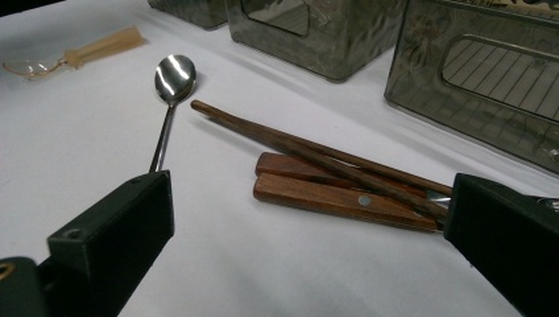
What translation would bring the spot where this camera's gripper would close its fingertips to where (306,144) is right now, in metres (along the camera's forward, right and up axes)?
(0.068, 0.008, 0.015)

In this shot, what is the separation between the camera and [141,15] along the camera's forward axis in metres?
0.392

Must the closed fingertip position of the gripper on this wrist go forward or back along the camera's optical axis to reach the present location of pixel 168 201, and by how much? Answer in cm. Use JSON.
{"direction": "back", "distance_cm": 2.5}

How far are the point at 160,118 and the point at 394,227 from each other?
0.617 ft

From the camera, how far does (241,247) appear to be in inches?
5.83

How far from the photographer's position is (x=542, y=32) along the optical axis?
0.135 metres

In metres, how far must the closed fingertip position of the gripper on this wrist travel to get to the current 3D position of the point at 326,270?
0.055

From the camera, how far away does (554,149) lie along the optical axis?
157mm

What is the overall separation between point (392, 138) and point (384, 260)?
8.9 cm

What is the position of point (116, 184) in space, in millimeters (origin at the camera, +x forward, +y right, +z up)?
(184, -105, -17)

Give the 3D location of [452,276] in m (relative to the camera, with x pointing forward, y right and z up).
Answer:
(0.131, 0.080, -0.054)

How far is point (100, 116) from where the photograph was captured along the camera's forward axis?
237 mm

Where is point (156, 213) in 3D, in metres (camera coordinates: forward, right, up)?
(0.080, -0.035, -0.015)

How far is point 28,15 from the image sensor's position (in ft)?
1.404

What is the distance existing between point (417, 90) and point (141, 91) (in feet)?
0.747

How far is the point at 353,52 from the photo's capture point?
230mm

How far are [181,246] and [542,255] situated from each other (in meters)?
0.143

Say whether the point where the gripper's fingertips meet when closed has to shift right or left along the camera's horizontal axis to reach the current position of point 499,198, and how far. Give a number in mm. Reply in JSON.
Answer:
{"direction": "right", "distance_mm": 48}

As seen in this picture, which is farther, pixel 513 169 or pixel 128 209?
pixel 513 169

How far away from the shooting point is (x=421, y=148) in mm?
186

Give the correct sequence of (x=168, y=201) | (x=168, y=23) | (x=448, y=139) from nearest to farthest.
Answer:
(x=168, y=201) < (x=448, y=139) < (x=168, y=23)

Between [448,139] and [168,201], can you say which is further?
[448,139]

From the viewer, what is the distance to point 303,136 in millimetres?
201

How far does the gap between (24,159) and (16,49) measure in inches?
8.98

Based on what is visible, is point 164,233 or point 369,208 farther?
point 369,208

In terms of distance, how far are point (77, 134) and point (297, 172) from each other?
0.180m

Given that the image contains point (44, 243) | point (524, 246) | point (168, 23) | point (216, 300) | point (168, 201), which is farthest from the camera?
point (168, 23)
